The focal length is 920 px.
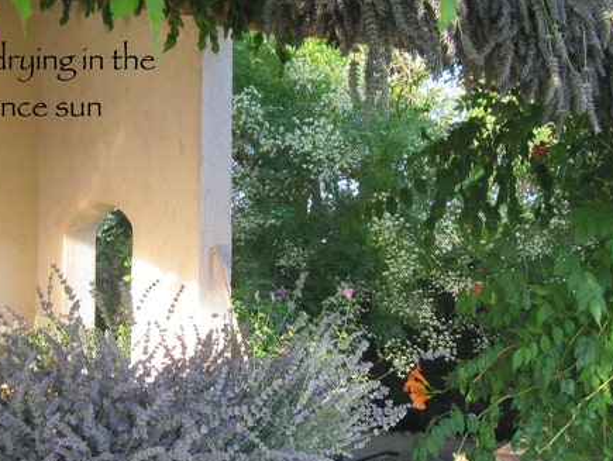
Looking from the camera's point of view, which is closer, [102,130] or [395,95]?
[102,130]

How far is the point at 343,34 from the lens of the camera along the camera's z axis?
1.72 meters

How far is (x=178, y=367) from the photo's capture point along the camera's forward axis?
172 cm

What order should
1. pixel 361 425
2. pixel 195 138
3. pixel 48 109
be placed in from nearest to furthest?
pixel 361 425
pixel 195 138
pixel 48 109

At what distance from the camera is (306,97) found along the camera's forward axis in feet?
26.0

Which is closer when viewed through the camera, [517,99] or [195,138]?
[517,99]

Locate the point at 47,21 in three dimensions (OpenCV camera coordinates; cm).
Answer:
(-142, -114, 513)

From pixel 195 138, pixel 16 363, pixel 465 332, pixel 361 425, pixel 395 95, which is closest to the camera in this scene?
pixel 16 363

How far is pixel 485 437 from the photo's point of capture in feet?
9.18

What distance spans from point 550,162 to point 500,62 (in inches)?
57.1

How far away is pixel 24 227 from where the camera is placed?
5.06 metres

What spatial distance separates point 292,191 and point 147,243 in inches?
135

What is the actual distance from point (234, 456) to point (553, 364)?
1445mm

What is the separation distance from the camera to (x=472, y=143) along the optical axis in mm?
3443

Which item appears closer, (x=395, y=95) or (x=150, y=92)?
(x=150, y=92)

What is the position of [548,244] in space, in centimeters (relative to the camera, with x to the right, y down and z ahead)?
(169, 10, 636)

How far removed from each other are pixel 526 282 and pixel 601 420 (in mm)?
502

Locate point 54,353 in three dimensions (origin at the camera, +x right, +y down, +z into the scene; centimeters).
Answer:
(-45, 22, 163)

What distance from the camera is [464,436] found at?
2.81m

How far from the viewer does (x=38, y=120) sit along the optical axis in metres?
5.12

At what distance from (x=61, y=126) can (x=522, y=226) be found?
8.68ft

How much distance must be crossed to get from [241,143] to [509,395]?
525 cm

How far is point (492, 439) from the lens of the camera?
2827mm
